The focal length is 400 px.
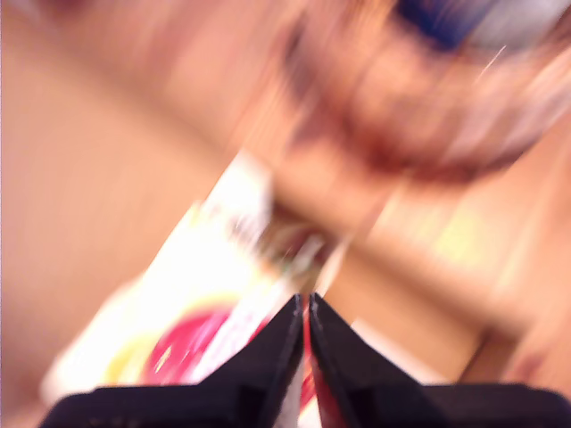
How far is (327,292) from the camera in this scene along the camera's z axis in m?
0.299

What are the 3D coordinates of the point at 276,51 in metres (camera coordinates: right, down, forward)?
(-0.014, -0.147, 0.354)

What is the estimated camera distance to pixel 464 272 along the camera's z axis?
289 mm

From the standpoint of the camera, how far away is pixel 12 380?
0.326 m

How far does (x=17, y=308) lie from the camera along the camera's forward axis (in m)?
0.337

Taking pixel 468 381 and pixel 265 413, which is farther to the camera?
pixel 468 381

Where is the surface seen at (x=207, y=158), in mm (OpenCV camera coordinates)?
(-71, -51, 342)

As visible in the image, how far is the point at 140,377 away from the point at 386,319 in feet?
0.615

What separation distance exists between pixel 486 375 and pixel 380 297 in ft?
0.277

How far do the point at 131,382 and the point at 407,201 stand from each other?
0.250 metres

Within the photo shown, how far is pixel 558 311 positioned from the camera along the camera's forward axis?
273 mm

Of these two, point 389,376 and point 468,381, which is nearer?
point 389,376

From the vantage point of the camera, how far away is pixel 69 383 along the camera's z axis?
31.7cm

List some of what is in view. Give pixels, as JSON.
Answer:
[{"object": "cream-yellow bag", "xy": [206, 339]}]

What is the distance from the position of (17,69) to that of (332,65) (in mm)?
312

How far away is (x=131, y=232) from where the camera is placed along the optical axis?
338 millimetres

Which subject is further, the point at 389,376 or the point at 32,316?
the point at 32,316

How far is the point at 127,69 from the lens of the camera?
0.378 meters
